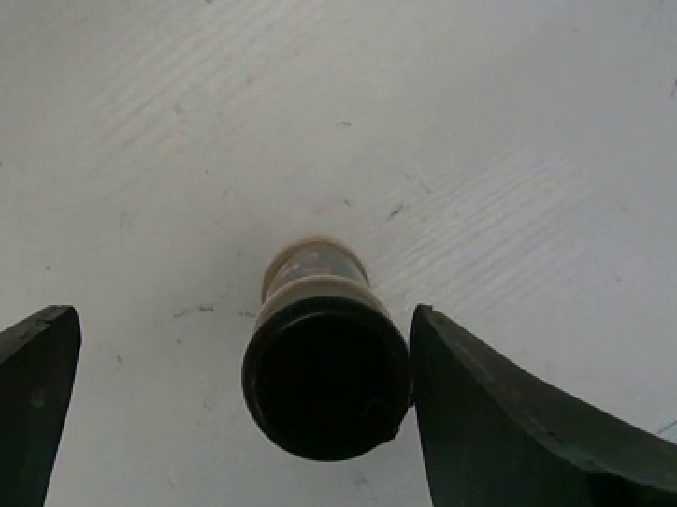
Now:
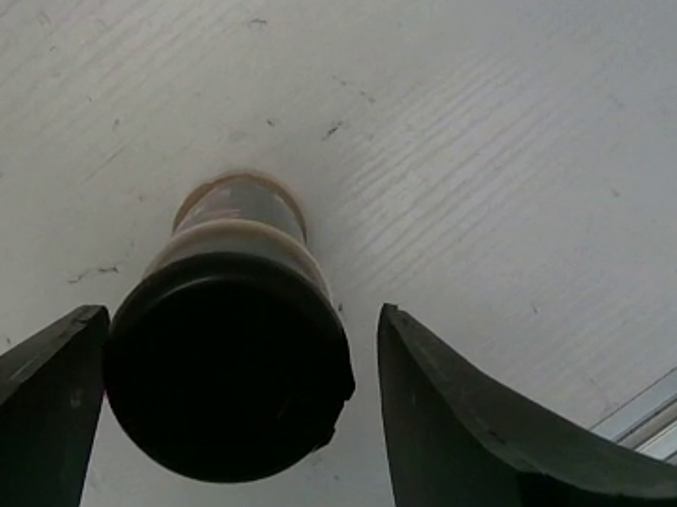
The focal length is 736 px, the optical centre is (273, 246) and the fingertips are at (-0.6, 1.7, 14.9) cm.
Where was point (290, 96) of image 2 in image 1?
[364, 183]
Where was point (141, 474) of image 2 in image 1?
[216, 476]
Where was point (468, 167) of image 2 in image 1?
[502, 249]
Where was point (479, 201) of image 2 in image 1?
[509, 276]
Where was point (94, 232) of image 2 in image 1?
[199, 278]
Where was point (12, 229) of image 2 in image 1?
[134, 270]
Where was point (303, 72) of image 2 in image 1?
[376, 165]
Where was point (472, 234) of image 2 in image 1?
[501, 303]
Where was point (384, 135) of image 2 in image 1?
[435, 219]
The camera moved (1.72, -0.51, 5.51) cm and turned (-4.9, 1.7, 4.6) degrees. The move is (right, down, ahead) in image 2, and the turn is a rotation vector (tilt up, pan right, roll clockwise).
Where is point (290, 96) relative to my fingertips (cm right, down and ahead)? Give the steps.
Match in image 1: (364, 183)
Lens distortion: small
Without the rotation = (364, 183) rotated by (4.9, -1.7, -4.6) degrees = (335, 113)
Parallax in x = 335 − 290 = 45 px
Pixels from centre = 335 − 273 = 62 px
Depth = (focal length × move right − pixels from centre × move ahead) ÷ parallax = (736 × 1.72 − 62 × 5.51) ÷ 45 = (1265.92 − 341.62) ÷ 45 = 924.3 ÷ 45 = 20.5 cm
Right of the camera = (x − centre x) × depth ÷ focal length = (290 − 273) × 20.5 ÷ 736 = 0.5 cm
Down from the camera = (y − centre y) × depth ÷ focal length = (96 − 246) × 20.5 ÷ 736 = -4.2 cm
From the fingertips = (right, down, depth) − fingertips = (0.5, -4.2, 20.5) − (-0.6, 1.7, 14.9) = (1.1, -5.9, 5.6) cm
Is that point where the fingertips would close? no
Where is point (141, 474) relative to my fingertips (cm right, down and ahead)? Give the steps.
Match in image 1: (216, 476)
Lens distortion: small
Without the rotation = (216, 476) rotated by (4.9, -1.7, -4.6) degrees = (211, 414)
Parallax in x = 211 − 141 = 70 px
Pixels from centre = 211 − 273 = -62 px
Depth = (focal length × move right − pixels from centre × move ahead) ÷ parallax = (736 × 1.72 − (-62) × 5.51) ÷ 70 = (1265.92 − (-341.62)) ÷ 70 = 1607.54 ÷ 70 = 23.0 cm
Right of the camera = (x − centre x) × depth ÷ focal length = (141 − 273) × 23.0 ÷ 736 = -4.1 cm
Down from the camera = (y − centre y) × depth ÷ focal length = (474 − 246) × 23.0 ÷ 736 = 7.1 cm
From the fingertips = (right, down, depth) − fingertips = (-4.1, 7.1, 23.0) − (-0.6, 1.7, 14.9) = (-3.5, 5.4, 8.1) cm
Is that point where the fingertips would close? no
